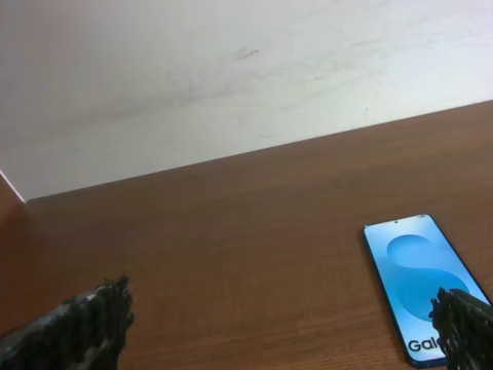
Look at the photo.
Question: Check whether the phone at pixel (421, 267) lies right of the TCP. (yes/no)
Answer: yes

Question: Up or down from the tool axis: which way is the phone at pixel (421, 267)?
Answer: down

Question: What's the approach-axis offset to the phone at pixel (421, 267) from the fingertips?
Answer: 16.5cm

